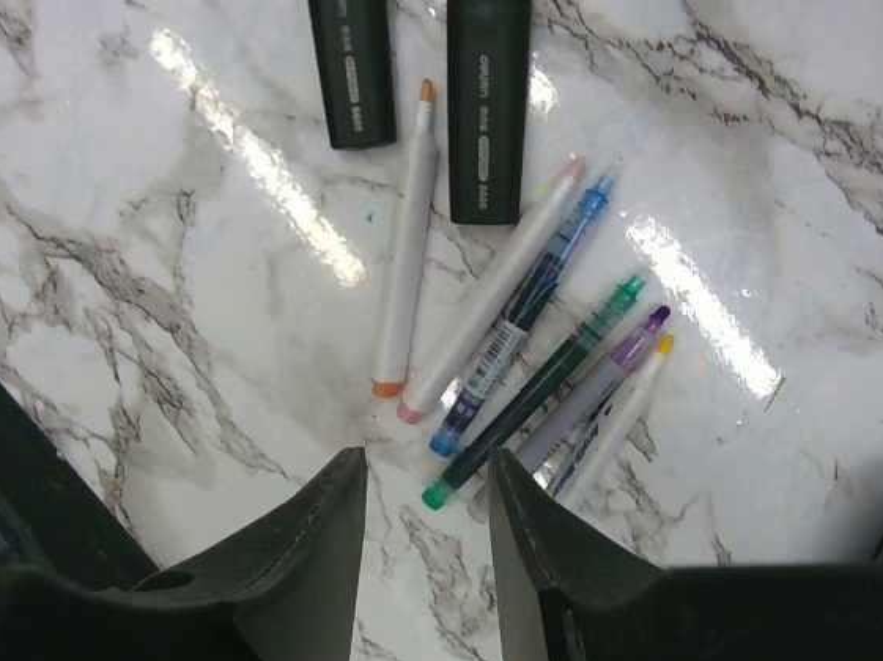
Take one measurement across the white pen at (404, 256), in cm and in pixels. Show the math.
Physical size ≈ 11.2 cm
Endpoints: (384, 398), (430, 81)
Size in the image = √((430 - 384)² + (398 - 81)²) = 320 px
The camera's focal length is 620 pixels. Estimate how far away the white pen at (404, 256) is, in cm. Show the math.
Depth = focal length × physical size / size in the image = 620 × 11.2 / 320 = 21.7 cm
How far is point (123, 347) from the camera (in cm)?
25.7
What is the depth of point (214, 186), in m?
0.235
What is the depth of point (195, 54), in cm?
22.5
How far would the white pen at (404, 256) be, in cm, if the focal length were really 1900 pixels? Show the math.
Depth = focal length × physical size / size in the image = 1900 × 11.2 / 320 = 66.5 cm
